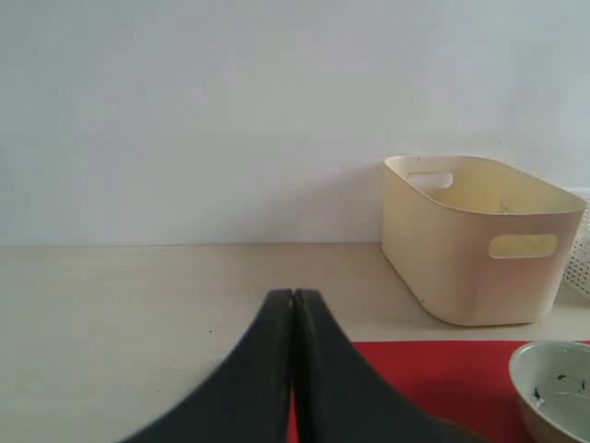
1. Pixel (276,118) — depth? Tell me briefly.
Measured from the camera, pixel (276,118) is 0.628 metres away.
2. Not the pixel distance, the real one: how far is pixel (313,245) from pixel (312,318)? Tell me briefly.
Measured point to point, pixel (313,245) and pixel (312,318) are 0.605 metres apart.
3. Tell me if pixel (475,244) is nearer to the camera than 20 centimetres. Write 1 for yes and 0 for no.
0
